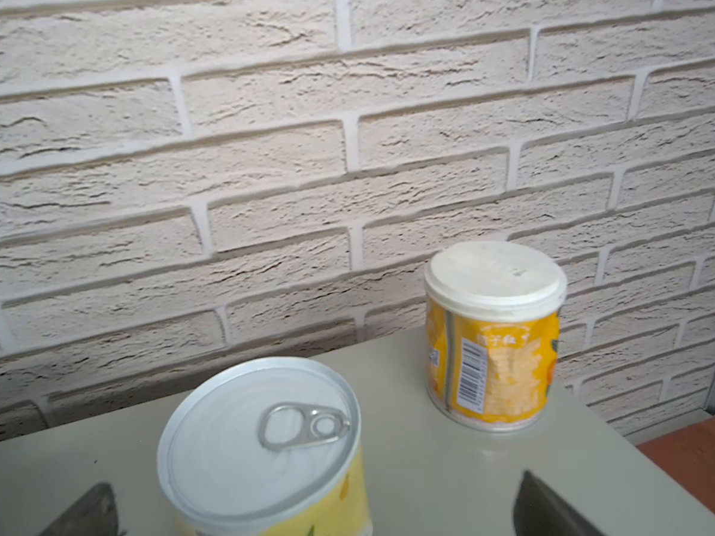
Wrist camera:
Q: Along the viewing direction, how far away is the white-lidded can seen at (258, 451)?
A: Around 14.3 centimetres
Q: Under 30 centimetres from my fingertips to the yellow can seen at (493, 284)?
A: Yep
